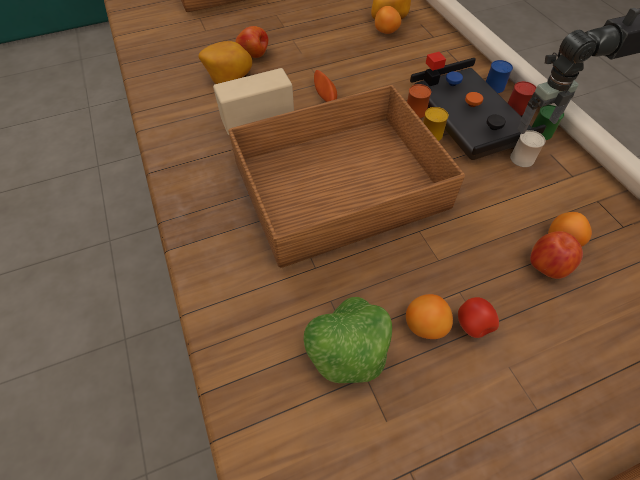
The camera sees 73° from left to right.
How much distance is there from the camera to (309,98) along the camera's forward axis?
1639mm

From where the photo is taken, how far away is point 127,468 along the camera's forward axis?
5.596ft

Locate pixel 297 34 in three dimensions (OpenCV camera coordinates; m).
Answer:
(-0.098, -0.899, 1.886)

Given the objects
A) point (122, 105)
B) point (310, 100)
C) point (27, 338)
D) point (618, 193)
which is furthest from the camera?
point (122, 105)

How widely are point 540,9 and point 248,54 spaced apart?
123.29 inches

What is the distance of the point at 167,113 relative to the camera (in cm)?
159.9

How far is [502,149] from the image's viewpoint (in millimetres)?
1449

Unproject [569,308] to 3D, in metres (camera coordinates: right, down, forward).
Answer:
(0.659, 0.181, 1.139)

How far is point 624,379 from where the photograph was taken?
3.389ft

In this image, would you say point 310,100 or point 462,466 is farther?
point 310,100

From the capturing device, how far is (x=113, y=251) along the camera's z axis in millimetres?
2286

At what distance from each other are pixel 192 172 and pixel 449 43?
1.219 metres

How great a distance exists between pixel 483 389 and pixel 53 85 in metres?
3.426

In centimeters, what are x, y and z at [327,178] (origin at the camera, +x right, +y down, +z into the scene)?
(2.4, -19.9, 139.2)

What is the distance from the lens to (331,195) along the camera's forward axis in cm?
135.1

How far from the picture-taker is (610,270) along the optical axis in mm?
1202

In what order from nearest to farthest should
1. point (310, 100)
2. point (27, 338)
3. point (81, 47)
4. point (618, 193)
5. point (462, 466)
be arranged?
point (462, 466)
point (618, 193)
point (310, 100)
point (27, 338)
point (81, 47)

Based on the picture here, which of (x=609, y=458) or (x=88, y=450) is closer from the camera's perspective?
(x=609, y=458)

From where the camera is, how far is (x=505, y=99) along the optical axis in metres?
1.622

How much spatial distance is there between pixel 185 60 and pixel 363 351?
145.1 cm

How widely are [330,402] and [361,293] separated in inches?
11.73

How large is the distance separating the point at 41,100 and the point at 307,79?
91.20 inches

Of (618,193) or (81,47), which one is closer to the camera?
(618,193)
